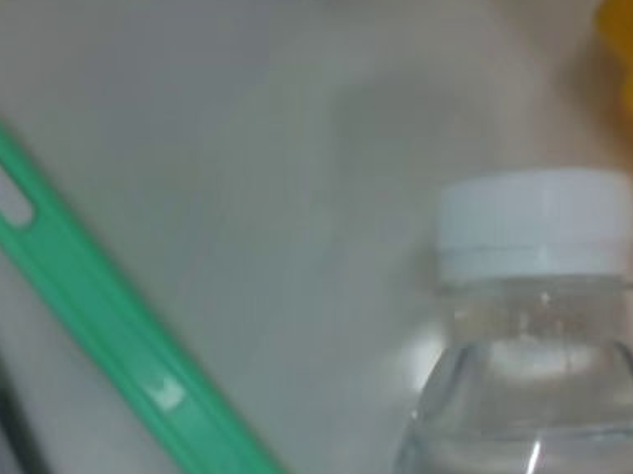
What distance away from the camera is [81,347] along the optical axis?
19.8cm

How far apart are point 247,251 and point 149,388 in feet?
0.110

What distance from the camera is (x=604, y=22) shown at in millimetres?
172

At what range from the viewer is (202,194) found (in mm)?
203

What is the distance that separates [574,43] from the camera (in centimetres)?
20.7

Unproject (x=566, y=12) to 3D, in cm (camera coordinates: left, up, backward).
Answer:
(-5.0, 4.5, -20.8)

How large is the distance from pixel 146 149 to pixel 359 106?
45 mm

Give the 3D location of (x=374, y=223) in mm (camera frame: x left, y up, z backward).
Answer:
(-12, 3, -201)

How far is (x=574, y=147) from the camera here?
203mm

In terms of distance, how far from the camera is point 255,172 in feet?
0.669

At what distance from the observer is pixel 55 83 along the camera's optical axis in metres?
0.208

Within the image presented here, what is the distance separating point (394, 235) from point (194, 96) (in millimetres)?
50

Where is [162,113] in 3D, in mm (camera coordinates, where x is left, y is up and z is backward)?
(32, 26, -207)

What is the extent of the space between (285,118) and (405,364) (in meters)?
0.056

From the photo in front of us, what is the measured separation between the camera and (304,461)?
19.3 centimetres

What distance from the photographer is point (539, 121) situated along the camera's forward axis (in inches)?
8.04

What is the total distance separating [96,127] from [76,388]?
0.176 ft

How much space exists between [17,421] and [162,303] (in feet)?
0.121
